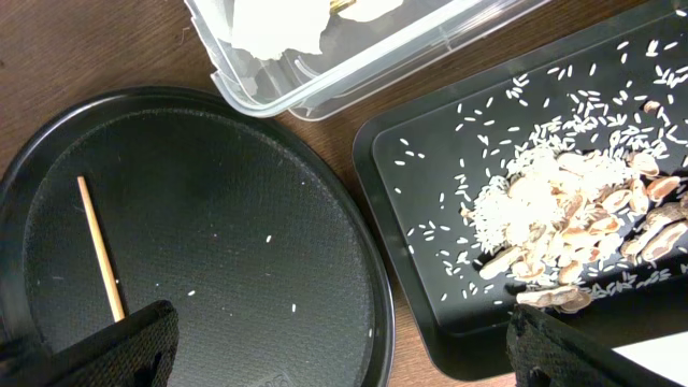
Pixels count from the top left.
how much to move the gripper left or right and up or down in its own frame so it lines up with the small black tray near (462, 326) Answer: Aligning the claw with the small black tray near (462, 326) in the gripper's own frame takes 0.092 m right and 0.131 m down.
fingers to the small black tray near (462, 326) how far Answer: The distance separating the small black tray near (462, 326) from the fingertips is 0.204 m.
